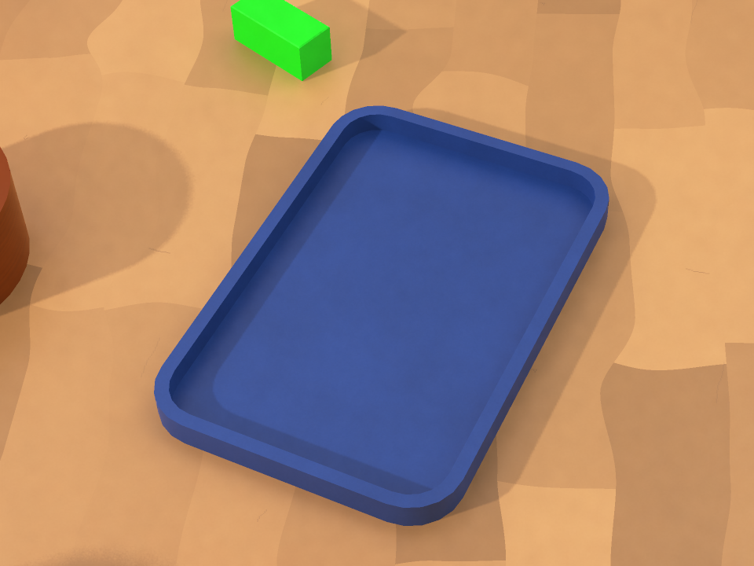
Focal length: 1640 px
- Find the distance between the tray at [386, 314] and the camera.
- 779 millimetres
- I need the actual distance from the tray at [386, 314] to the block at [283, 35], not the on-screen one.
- 189 millimetres
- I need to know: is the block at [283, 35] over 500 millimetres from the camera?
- Yes
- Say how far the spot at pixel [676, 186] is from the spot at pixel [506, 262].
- 103 millimetres
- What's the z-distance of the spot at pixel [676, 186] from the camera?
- 832 millimetres
